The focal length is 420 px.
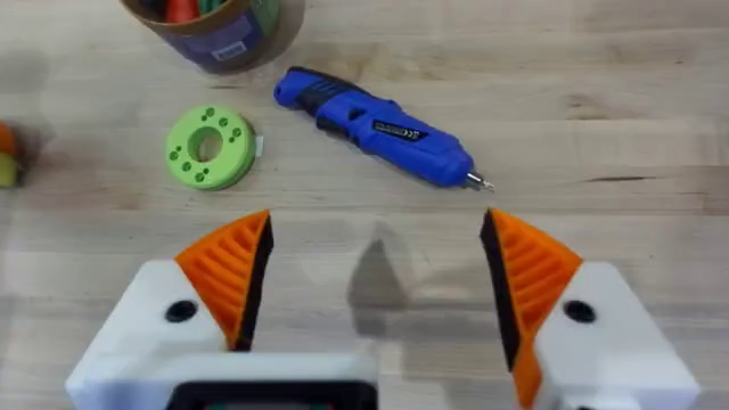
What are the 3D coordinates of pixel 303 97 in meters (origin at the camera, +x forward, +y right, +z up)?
(0.400, -0.064, 0.098)

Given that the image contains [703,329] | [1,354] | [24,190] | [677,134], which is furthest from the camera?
[24,190]

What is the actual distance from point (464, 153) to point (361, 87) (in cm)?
13.7

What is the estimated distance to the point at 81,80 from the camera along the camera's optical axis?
0.48 m

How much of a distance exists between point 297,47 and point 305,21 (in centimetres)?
3.2

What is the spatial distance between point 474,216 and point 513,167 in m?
0.06

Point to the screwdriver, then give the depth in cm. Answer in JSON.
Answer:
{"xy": [376, 125], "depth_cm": 37.4}

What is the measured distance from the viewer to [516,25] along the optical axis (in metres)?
0.42

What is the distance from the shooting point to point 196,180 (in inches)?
16.29

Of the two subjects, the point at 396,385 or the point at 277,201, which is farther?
the point at 277,201

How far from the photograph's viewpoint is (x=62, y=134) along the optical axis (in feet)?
1.53

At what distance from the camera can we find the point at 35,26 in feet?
1.65

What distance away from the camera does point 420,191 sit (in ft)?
1.32

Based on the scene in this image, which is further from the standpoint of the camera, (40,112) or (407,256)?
(40,112)

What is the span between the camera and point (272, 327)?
1.294 feet

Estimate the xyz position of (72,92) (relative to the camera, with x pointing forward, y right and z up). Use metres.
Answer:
(0.476, -0.340, 0.122)

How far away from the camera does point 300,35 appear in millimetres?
454

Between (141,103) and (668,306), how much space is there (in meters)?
0.56

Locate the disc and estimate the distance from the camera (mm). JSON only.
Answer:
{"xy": [210, 146], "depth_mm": 437}
